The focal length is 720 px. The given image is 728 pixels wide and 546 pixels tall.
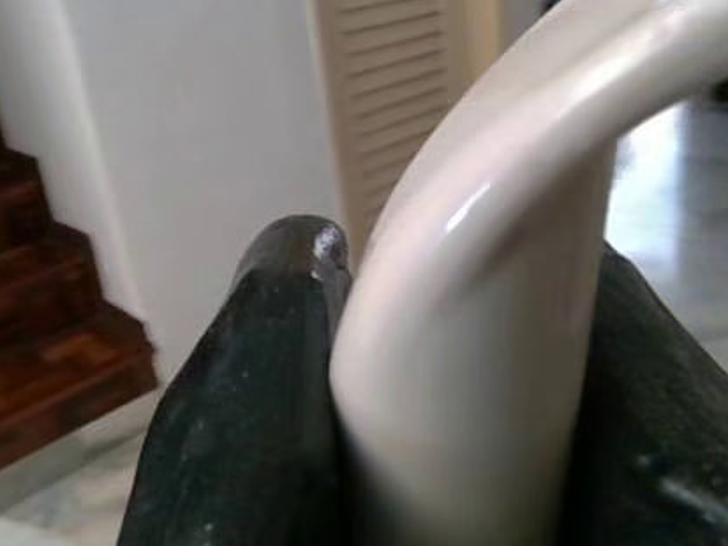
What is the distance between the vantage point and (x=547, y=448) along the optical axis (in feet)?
0.198

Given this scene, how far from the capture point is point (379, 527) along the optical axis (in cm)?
6.3

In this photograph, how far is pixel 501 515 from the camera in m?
0.062

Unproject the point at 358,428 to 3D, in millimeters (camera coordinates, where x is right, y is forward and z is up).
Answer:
(-1, 60, -13)

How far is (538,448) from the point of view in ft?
0.197

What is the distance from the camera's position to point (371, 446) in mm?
60

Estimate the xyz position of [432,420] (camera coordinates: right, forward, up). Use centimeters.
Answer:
(0.5, 5.8, -1.2)

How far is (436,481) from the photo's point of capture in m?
0.060

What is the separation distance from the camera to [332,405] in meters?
0.062

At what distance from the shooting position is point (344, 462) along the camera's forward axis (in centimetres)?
6.2

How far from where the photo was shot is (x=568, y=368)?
59mm
